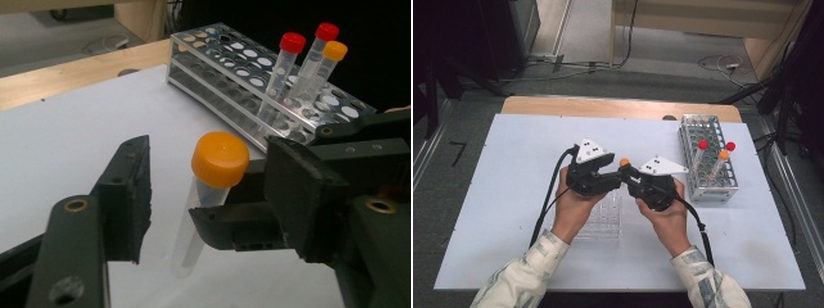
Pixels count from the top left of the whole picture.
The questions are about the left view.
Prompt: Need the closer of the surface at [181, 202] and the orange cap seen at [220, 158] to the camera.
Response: orange cap seen at [220, 158]

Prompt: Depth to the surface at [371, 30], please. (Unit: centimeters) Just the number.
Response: 68.9

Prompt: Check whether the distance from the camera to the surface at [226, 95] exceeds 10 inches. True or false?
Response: True

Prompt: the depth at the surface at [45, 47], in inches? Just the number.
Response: 65.4

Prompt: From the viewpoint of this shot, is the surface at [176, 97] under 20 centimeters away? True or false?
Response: False

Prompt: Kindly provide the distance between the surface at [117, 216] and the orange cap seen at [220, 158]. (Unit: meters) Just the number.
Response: 0.046

